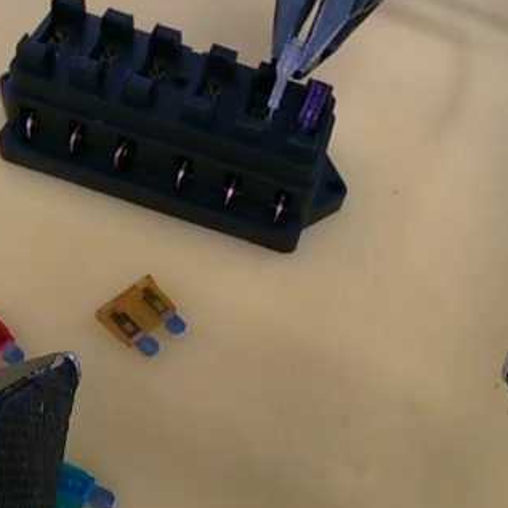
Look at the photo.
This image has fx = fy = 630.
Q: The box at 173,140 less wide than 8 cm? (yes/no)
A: Yes
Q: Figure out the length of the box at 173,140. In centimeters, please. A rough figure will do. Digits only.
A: 10
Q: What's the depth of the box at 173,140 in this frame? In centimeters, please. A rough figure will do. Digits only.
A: 18
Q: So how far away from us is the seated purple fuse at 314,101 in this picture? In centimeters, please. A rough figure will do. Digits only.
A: 17
